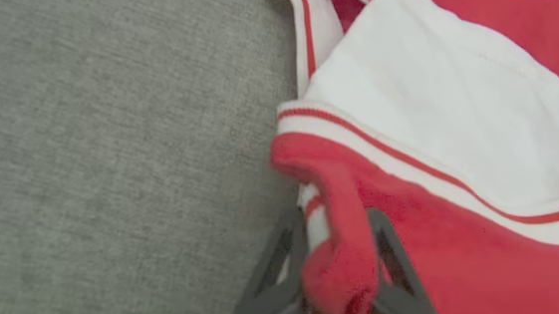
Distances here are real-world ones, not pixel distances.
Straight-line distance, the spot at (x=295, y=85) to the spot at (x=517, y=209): 9 cm.
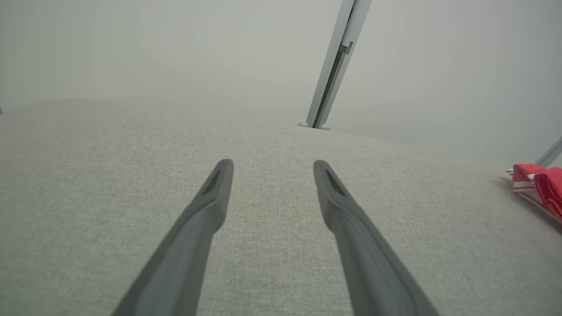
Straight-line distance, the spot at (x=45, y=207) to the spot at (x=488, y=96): 108 cm.
